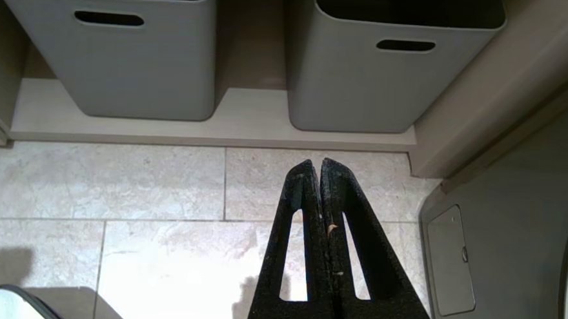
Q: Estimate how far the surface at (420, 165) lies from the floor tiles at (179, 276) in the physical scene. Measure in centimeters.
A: 48.4 cm.
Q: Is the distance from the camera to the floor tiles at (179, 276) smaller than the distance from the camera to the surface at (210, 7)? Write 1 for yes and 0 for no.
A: 0
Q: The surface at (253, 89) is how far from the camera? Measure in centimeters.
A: 81.8 cm.
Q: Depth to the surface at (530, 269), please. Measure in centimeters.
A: 48.5 cm.
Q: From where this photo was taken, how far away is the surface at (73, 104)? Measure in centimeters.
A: 75.0 cm.
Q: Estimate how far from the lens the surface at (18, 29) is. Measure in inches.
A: 29.3 in.
